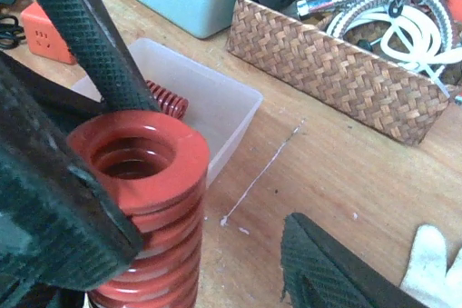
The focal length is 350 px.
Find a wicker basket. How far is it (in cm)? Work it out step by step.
Pixel: (396, 101)
Edge pixels: (236, 3), (441, 112)
Size in pixels = √((441 − 236)² + (112 − 3)²) = 232 px
Physical size ≈ 25.0 cm
Depth = focal length × physical size / size in pixels = 350 × 25.0 / 232 = 37.7 cm
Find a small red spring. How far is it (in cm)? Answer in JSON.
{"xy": [173, 105], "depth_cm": 36.8}
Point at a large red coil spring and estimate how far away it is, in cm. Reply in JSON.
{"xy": [153, 299], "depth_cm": 7.6}
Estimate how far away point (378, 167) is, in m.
0.374
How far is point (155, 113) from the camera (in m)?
0.080
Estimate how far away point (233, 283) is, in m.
0.277
